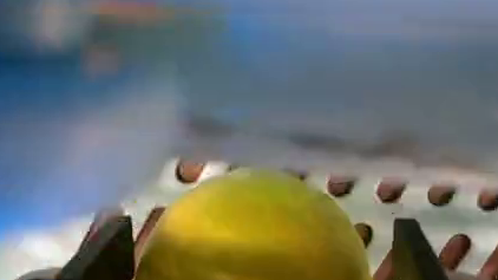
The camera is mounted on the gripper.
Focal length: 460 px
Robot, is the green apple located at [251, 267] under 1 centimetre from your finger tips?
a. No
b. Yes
a. No
